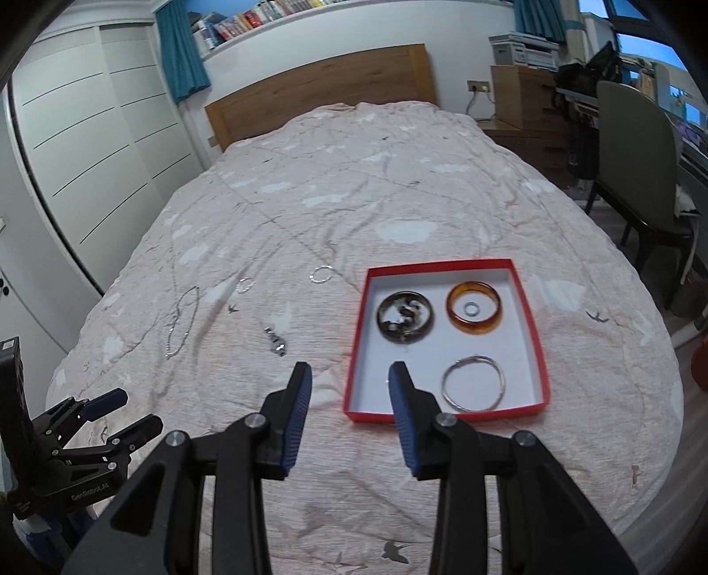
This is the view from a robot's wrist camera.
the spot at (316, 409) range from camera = 28.2cm
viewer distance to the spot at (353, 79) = 131.4cm
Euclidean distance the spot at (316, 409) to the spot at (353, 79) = 183.3cm
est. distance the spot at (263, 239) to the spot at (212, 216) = 36.4cm
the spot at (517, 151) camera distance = 126.0cm
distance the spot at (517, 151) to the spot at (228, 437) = 185.8cm
